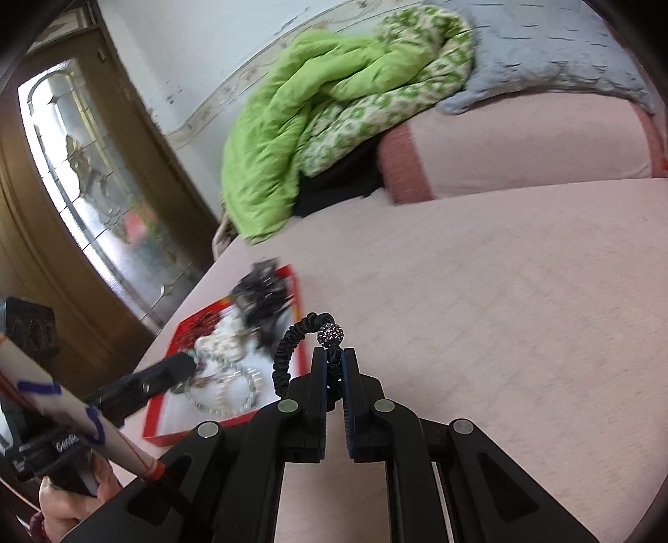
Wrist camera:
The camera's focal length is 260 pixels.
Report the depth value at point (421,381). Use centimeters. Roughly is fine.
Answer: 21 centimeters
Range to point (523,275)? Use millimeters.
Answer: 232 millimeters
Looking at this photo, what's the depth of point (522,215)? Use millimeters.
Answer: 305 millimeters
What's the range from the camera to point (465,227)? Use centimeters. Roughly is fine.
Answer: 35 centimeters
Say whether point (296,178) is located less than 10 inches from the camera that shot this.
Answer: no
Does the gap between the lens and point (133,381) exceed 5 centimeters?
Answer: yes
